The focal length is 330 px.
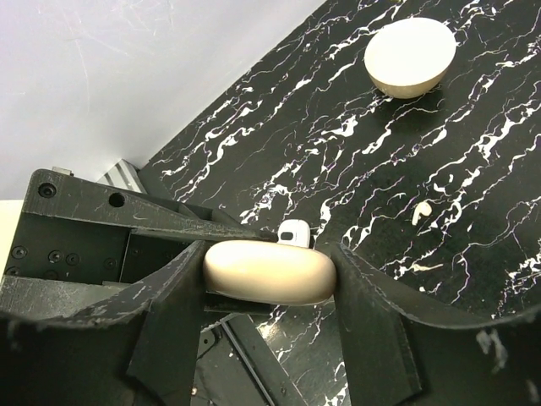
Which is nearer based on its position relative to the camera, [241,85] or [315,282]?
[315,282]

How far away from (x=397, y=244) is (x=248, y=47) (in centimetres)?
45.6

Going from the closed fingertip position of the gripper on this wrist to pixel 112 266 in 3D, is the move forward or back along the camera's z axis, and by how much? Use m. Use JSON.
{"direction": "forward", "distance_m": 0.029}

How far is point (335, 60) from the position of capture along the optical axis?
56.2cm

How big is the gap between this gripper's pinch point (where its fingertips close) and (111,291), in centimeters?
7.6

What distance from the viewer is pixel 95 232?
17.6 centimetres

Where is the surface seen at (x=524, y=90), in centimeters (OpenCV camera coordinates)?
(33.5, -15.5, 43.7)

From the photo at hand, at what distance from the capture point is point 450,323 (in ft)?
0.198

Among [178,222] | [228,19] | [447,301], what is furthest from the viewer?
[228,19]

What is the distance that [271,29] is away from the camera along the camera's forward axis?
2.052 ft

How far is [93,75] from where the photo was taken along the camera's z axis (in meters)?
0.519

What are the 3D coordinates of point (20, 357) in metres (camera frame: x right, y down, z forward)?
(-0.033, 0.019, 0.042)

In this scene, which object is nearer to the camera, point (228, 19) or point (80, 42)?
point (80, 42)

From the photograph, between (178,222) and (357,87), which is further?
(357,87)

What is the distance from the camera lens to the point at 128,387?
0.066 m

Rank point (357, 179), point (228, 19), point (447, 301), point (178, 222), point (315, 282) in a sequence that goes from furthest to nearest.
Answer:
point (228, 19)
point (357, 179)
point (447, 301)
point (178, 222)
point (315, 282)

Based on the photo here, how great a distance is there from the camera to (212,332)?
0.462 m

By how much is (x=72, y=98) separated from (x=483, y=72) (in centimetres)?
62.3

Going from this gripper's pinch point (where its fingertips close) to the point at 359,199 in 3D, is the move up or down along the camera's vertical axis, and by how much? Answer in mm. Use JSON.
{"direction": "up", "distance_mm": 30}

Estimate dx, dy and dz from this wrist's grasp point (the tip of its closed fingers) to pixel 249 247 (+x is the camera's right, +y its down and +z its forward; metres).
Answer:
(-0.007, -0.004, -0.025)

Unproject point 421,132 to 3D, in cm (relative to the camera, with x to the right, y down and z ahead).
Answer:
(20.8, -10.5, 46.5)

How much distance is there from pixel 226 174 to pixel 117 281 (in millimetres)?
390

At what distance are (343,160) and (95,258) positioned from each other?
1.267 ft

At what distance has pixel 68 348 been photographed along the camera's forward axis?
4.7 cm

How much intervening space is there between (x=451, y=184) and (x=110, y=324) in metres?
0.452

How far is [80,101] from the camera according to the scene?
1.755 feet

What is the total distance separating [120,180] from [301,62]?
1.329 feet
